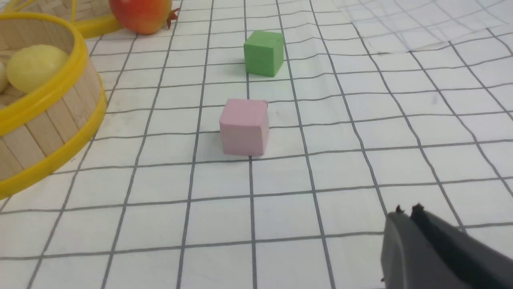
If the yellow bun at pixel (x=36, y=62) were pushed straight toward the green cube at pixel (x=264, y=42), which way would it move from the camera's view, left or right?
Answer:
right
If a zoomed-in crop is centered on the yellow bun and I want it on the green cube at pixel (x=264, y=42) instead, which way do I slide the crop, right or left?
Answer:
right
